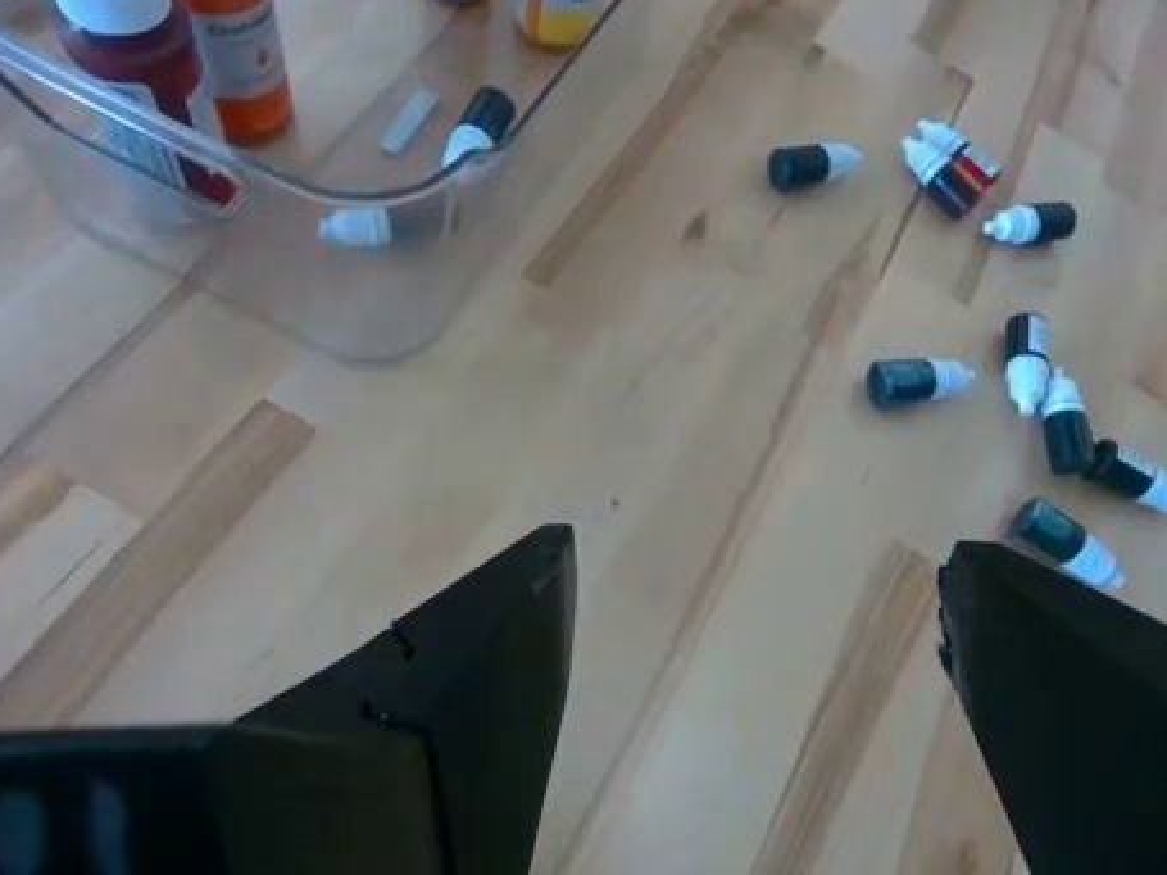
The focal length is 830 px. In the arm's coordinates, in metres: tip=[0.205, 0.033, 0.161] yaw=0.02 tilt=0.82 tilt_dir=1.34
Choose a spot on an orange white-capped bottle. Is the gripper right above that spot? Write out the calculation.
Orange white-capped bottle: pixel (242, 1)
Spot straight below the gripper: (582, 708)
Offset right in the image ≈ -0.131 m
Offset up in the image ≈ 0.206 m
Image right, in the arm's axes = (cos(yaw), sin(yaw)) = (cos(0.02), sin(0.02)) = (1.000, 0.020)
Image up, in the arm's axes = (-sin(yaw), cos(yaw)) = (-0.020, 1.000)
Move = offset right · image right + offset up · image up = -0.131 · (1.000, 0.020) + 0.206 · (-0.020, 1.000) = (-0.135, 0.203) m
Target = tip + move = (0.205, 0.033) + (-0.135, 0.203) = (0.070, 0.236) m
Length of the move = √((-0.135)² + 0.203²) = 0.244 m
Lined up (within 0.02 m)? 0.244 ≥ 0.02, so no
